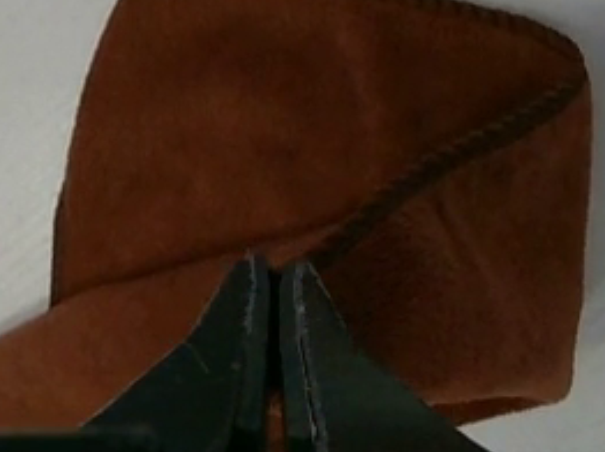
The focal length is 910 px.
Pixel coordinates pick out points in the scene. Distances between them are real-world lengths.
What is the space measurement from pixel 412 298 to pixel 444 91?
0.052 metres

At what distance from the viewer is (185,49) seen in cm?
25.0

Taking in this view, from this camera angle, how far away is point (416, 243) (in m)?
0.219

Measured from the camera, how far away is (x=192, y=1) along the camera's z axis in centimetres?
24.5

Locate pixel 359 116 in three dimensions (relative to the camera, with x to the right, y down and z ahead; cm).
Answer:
(1.5, -2.9, 23.6)

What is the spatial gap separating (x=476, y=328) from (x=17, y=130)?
0.159 metres

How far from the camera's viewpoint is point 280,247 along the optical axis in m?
0.257

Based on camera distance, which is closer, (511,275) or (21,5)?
(511,275)

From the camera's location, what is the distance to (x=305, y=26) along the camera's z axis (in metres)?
0.235

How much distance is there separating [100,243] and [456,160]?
120 millimetres

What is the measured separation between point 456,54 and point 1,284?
0.179 metres

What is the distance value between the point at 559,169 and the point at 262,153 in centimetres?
8.0

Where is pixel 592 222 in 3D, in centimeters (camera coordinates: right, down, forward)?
(7.6, -0.1, 24.1)

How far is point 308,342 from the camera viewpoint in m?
0.106

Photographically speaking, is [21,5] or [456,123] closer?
[456,123]

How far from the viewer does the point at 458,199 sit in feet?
0.720

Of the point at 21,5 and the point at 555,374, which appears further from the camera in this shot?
the point at 21,5

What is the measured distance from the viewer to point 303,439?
7.9 cm

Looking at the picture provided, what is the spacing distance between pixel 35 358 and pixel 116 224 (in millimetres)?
60

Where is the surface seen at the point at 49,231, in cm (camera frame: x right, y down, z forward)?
(-8.3, 0.2, 29.9)

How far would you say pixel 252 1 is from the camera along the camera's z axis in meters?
0.238
